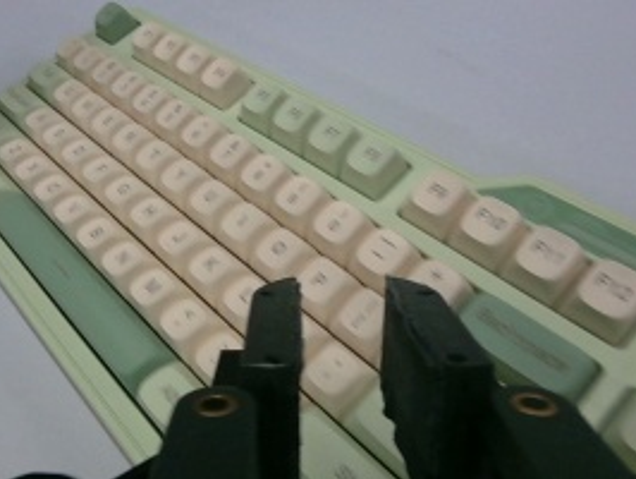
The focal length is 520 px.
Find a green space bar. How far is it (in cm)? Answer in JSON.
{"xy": [108, 322], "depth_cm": 17.2}
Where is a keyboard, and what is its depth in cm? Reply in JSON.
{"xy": [154, 183], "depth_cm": 20.7}
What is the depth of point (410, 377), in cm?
8.4
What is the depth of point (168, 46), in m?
0.242
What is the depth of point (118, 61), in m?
0.248
